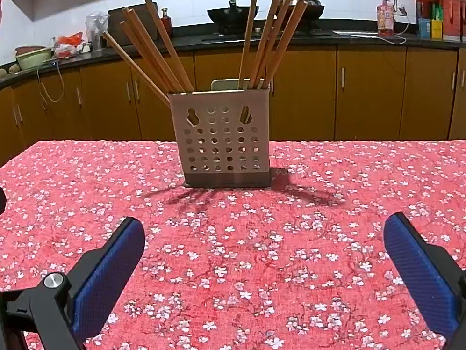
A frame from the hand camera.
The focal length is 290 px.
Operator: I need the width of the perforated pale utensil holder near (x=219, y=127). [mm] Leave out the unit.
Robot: 127
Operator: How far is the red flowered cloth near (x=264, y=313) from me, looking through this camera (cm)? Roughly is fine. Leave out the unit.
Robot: 22
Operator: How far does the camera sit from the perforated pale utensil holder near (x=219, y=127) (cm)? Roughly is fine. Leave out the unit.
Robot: 38
